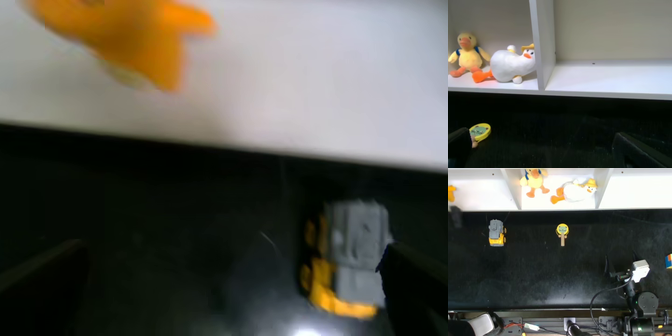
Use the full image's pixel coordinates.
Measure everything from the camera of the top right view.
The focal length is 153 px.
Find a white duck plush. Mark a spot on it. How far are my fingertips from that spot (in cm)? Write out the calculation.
Where the fingertips would meet: at (544, 132), depth: about 9.9 cm
White duck plush: at (511, 65), depth: about 33.1 cm
Ahead = object depth - fingertip depth = 33.1 - 9.9 = 23.2 cm
Right of the fingertips: about -7.0 cm
Down from the fingertips: about -7.4 cm
Total distance = sqrt(ahead^2 + right^2 + down^2) = sqrt(23.2^2 + (-7.0)^2 + (-7.4)^2) = 25.3 cm
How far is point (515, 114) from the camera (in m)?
0.398
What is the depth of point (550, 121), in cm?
36.2
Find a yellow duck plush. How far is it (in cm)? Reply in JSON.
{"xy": [467, 53], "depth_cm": 43.4}
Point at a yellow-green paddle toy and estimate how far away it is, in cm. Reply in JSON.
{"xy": [480, 132], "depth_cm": 33.5}
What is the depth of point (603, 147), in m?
0.283
